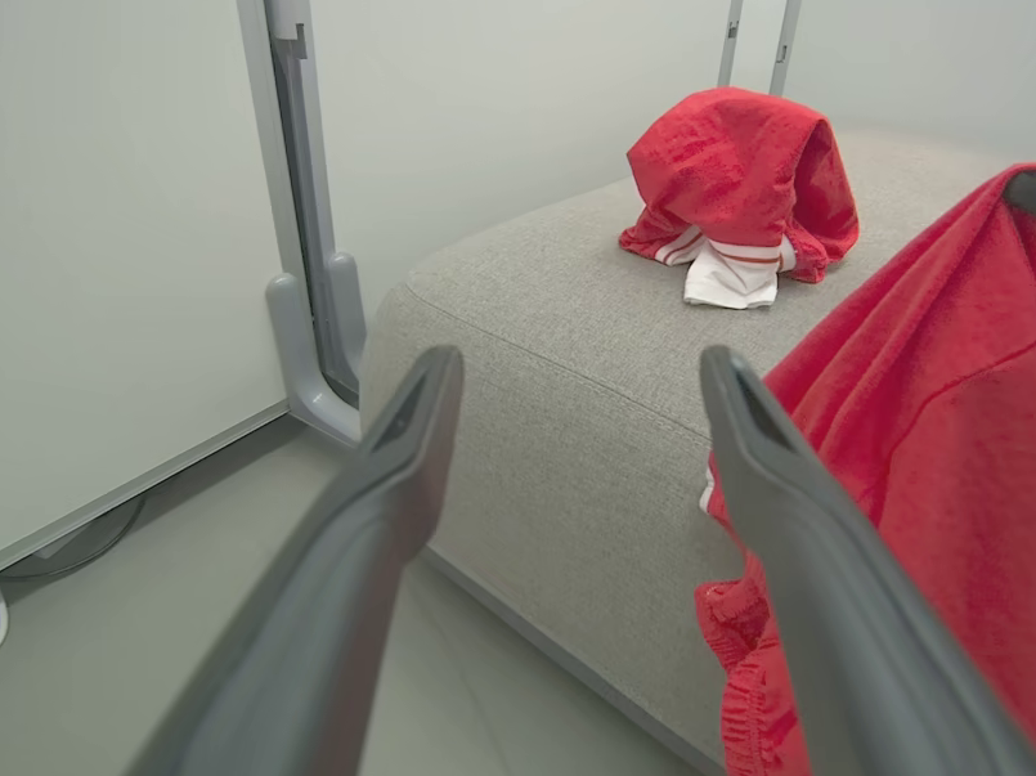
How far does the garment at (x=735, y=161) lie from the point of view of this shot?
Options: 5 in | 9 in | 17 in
17 in
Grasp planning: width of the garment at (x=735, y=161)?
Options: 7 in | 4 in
7 in
